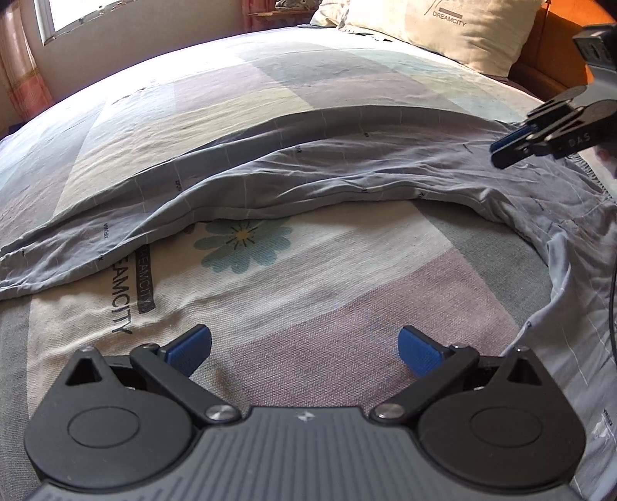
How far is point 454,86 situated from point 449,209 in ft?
1.323

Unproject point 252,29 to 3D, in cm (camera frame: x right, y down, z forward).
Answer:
(-39.1, -170.4, 159.4)

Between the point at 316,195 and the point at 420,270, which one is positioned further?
the point at 316,195

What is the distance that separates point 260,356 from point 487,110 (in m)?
0.511

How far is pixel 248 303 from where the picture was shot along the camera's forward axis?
0.582 ft

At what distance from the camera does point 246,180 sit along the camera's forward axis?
21.8 cm

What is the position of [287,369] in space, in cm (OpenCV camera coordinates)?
(-1.0, 6.0, 15.0)

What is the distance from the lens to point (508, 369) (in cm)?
6.9

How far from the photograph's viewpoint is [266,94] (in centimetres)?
37.6

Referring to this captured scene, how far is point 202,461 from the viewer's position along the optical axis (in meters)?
0.043

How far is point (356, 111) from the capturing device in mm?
284

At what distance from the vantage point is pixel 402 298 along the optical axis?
174 millimetres

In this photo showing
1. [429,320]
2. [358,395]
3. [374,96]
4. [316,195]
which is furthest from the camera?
[374,96]

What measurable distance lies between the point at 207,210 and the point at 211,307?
83 mm

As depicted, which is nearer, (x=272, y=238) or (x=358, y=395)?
(x=358, y=395)

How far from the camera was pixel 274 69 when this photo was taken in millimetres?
470

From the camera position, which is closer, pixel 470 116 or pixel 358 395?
pixel 358 395

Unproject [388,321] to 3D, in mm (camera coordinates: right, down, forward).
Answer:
(50, 37, 164)

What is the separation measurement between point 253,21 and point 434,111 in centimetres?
209.1

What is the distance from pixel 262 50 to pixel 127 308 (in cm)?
74.8

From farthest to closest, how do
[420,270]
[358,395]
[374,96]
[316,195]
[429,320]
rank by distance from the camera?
1. [374,96]
2. [316,195]
3. [420,270]
4. [429,320]
5. [358,395]

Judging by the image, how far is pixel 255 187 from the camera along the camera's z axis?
22.0 centimetres

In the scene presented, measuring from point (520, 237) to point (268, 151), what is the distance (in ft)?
0.817
